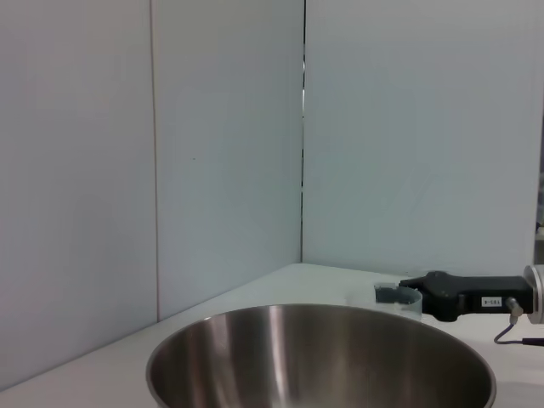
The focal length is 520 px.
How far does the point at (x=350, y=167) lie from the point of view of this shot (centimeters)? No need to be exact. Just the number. 93
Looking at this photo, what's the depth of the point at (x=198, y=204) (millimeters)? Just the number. 710
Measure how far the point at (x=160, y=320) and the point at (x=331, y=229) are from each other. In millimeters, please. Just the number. 406
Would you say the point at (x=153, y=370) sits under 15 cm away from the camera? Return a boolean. False
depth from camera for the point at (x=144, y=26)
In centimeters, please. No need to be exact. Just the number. 61
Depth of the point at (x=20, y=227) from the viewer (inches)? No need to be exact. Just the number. 19
